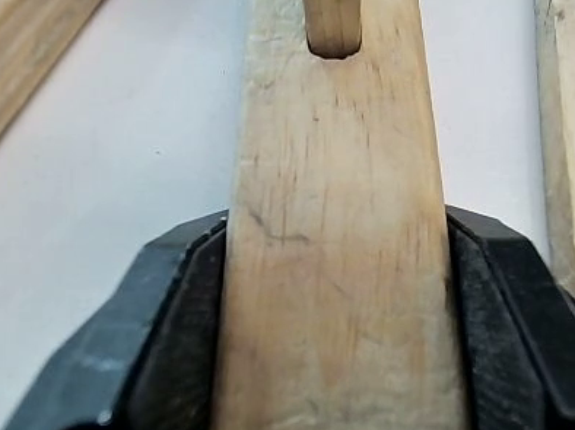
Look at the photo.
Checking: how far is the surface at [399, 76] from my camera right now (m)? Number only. 0.094
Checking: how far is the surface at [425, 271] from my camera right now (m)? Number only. 0.077
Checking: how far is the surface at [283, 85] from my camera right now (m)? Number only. 0.096
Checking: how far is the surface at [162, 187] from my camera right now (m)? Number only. 0.117
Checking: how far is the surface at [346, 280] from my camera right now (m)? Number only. 0.079
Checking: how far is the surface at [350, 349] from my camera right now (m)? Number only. 0.075
